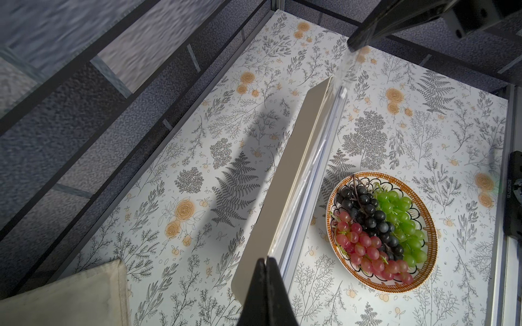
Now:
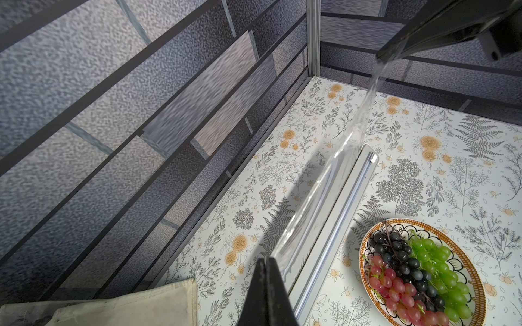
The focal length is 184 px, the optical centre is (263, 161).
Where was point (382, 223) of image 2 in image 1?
[350, 177]
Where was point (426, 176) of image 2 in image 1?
[389, 129]
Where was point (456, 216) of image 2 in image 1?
[414, 168]
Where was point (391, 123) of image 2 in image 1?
[360, 72]
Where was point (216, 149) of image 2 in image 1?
[143, 84]
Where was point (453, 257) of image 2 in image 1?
[412, 207]
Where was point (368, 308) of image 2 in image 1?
[331, 265]
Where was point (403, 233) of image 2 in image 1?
[369, 186]
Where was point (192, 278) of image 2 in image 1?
[118, 259]
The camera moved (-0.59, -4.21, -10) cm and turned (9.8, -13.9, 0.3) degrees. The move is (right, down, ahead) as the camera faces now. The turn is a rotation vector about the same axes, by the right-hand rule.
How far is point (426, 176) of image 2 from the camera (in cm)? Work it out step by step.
In image 1: (389, 129)
Lens distortion: small
With the camera's turn undone = (389, 129) rotated by (-9.8, 13.9, -0.3) degrees = (466, 156)
Disparity in x = 466 - 426 = 40 px
Pixels from centre = 466 - 263 = 203 px
Depth = (focal length * move right - pixels from centre * move ahead) / disparity = (184 * (-0.59) - 203 * (-10)) / 40 = (-108.56 - (-2030)) / 40 = 1921.44 / 40 = 48.0 cm
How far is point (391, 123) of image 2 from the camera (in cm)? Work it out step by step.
In image 1: (360, 72)
Lens distortion: small, but non-square pixels can throw off triangulation
Depth by eye ~ 57.5 cm
